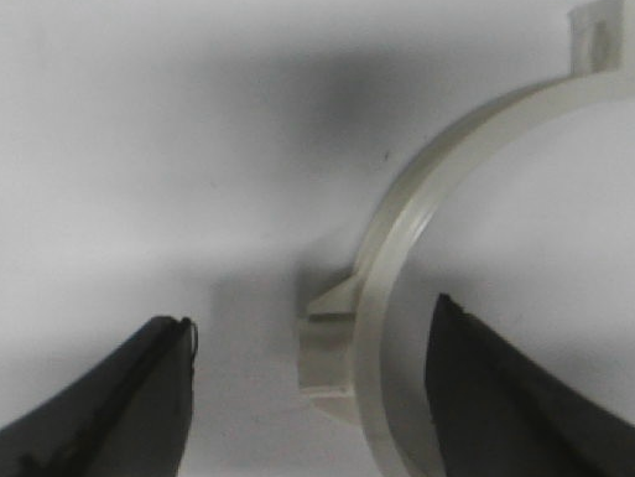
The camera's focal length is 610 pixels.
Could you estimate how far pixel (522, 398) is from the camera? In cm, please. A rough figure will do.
9 centimeters
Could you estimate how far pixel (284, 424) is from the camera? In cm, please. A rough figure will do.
16 centimeters
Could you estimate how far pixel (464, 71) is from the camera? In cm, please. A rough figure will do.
14 centimeters
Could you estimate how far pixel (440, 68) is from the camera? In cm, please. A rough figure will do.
14 centimeters
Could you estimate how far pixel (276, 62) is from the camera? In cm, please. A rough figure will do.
14 centimeters
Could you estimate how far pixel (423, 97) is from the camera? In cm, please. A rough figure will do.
14 centimeters
